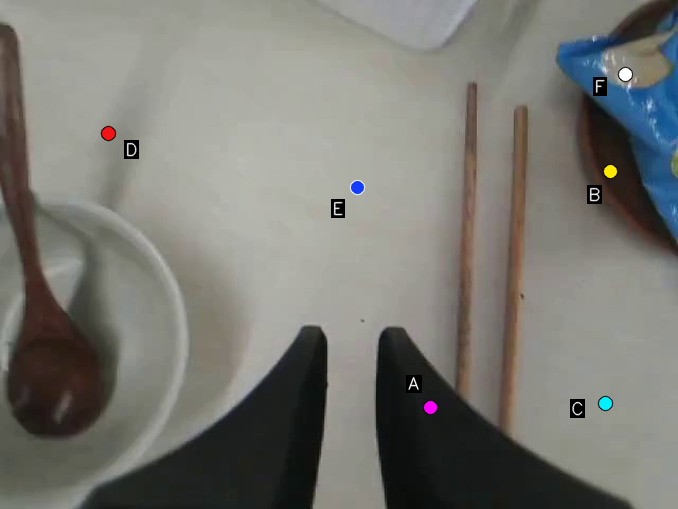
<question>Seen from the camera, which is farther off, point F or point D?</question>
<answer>Point D sits farther back.</answer>
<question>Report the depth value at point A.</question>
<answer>8.2 centimeters from the camera.</answer>
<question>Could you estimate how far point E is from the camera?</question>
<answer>Point E sits about 27.2 centimeters away.</answer>
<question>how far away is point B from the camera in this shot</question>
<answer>Looks like 26.0 centimeters.</answer>
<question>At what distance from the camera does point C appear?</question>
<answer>About 26.4 centimeters from the camera.</answer>
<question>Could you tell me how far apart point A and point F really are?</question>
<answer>It comes to 21.3 centimeters.</answer>
